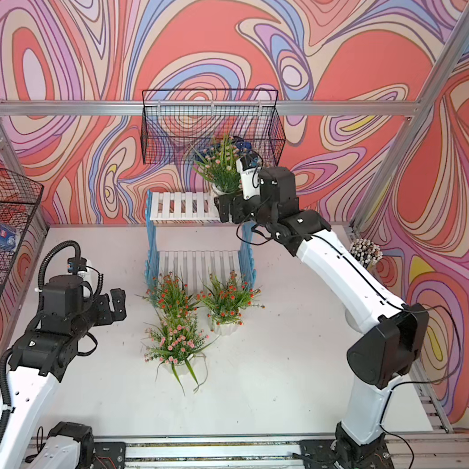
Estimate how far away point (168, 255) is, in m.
1.114
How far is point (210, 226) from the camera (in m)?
1.254
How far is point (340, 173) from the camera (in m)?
1.110
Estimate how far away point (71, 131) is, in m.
0.982
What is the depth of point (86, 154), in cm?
104.4
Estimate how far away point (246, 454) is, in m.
0.766
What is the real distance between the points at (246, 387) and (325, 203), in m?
0.735
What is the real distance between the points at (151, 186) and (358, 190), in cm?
73.2
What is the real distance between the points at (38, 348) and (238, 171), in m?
0.527
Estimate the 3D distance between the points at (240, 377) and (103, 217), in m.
0.751
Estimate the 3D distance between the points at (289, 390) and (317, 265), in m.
0.451
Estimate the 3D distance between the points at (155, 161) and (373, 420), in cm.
88.6
